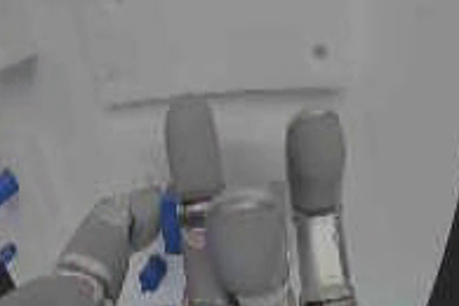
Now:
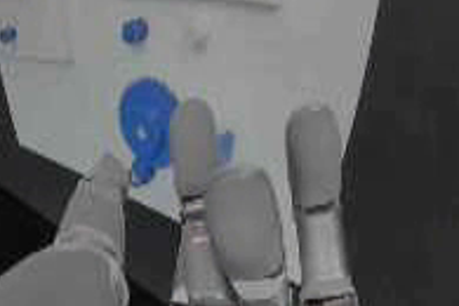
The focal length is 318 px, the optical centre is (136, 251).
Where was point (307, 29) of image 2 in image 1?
[363, 273]
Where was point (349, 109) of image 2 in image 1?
out of view
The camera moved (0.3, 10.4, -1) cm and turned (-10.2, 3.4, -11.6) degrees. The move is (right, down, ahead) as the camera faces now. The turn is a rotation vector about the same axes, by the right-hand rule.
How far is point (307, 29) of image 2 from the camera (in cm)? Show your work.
Same point in image 1: (363, 273)
Lens distortion: too large to triangulate
Depth by eye ≈ 14.4 cm
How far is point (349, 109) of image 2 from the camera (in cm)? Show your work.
Same point in image 1: out of view, so can't triangulate
Depth by eye ≈ 15.0 cm
